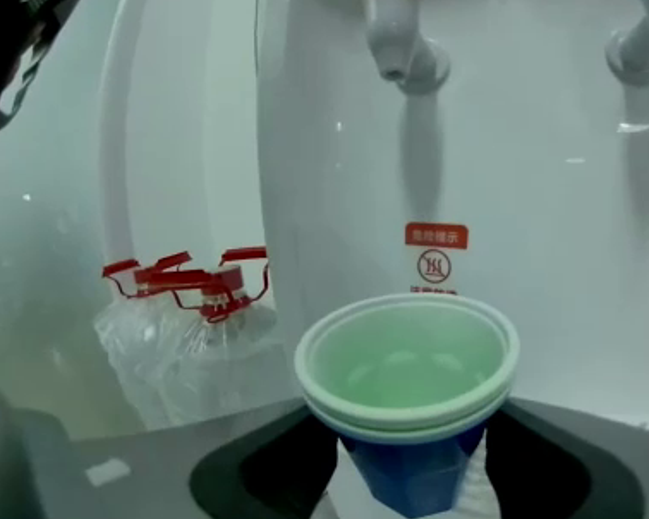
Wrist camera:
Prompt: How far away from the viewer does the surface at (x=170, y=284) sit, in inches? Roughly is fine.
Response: roughly 12 in

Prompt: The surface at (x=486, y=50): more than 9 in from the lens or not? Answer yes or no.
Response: no

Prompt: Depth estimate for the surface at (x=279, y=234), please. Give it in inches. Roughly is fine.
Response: roughly 7 in

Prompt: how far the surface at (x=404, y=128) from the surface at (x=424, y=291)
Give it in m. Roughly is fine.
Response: roughly 0.09 m

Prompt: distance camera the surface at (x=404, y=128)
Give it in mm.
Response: roughly 127 mm

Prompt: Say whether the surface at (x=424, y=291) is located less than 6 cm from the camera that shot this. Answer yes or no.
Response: no

